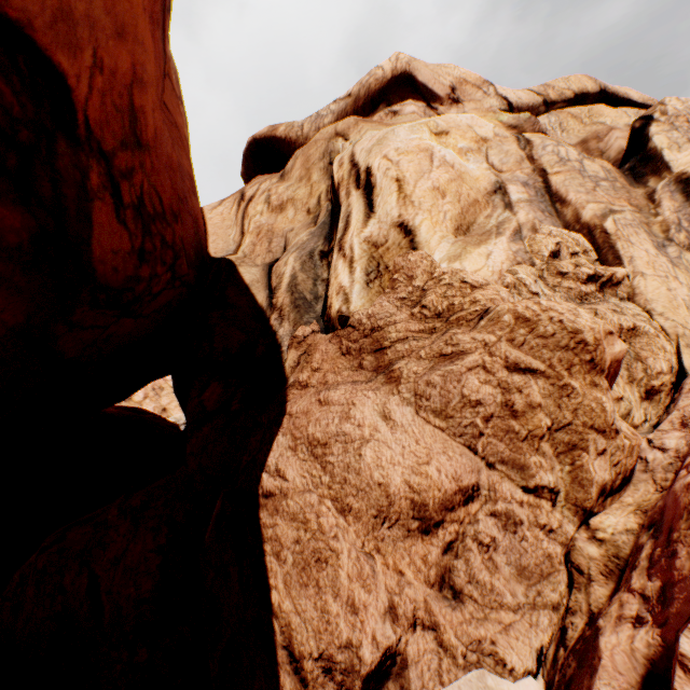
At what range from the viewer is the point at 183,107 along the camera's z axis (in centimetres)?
737

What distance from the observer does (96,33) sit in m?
3.62

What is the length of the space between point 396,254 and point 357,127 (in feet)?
19.2

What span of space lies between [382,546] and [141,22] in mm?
6231

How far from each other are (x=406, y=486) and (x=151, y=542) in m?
4.02

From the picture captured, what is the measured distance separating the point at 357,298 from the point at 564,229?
386 cm

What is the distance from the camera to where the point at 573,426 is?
313 centimetres

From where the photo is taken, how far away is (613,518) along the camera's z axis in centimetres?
302

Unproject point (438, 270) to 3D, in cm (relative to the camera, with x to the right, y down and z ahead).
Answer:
(125, -100, 462)

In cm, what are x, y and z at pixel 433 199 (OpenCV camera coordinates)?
(139, -227, 540)

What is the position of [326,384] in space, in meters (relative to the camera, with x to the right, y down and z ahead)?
(-0.25, 0.52, 4.52)

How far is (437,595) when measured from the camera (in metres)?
2.96

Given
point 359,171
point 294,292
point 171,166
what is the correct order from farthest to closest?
point 294,292 → point 359,171 → point 171,166

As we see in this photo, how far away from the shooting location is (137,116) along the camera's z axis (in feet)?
14.8

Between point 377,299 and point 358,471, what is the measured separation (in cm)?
249

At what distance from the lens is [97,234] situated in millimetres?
4477

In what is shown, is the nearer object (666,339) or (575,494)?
(575,494)

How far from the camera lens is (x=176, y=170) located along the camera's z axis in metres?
5.48

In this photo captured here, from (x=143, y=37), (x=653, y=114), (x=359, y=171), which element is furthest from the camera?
(x=653, y=114)

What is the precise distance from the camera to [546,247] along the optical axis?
5.05 m

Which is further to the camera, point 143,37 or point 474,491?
point 143,37

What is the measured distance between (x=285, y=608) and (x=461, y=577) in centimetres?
160

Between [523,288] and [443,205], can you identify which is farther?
[443,205]
